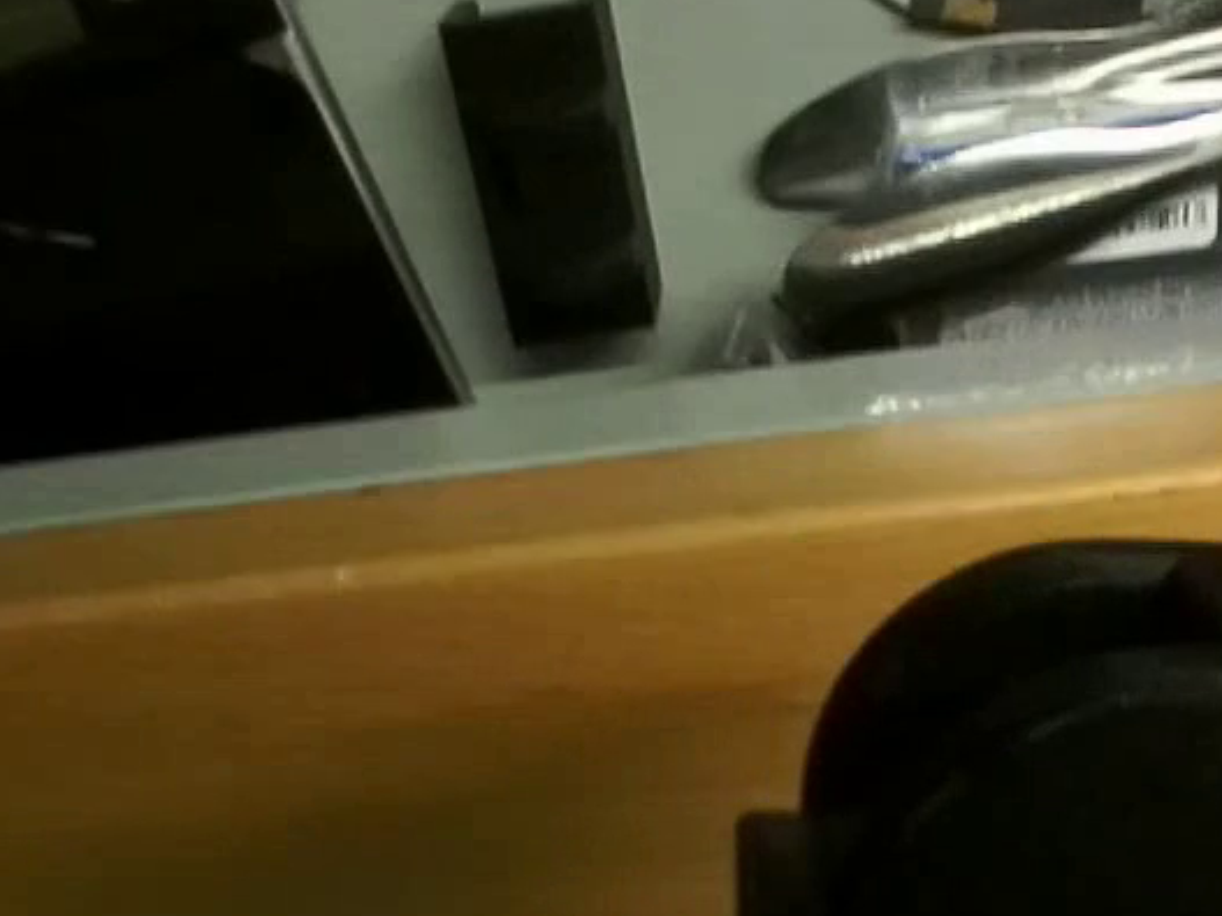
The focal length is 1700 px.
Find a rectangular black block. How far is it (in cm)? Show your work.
Location: (559, 163)
Edge pixels: (477, 191), (638, 160)
Apparent span = √((638 - 477)² + (191 - 160)²) = 164 px
Real span ≈ 3.9 cm
Distance from the camera = focal length × real span / apparent span = 1700 × 3.9 / 164 = 40.4 cm
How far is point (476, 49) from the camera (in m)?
0.389
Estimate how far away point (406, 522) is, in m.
0.324
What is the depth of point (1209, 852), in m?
0.143
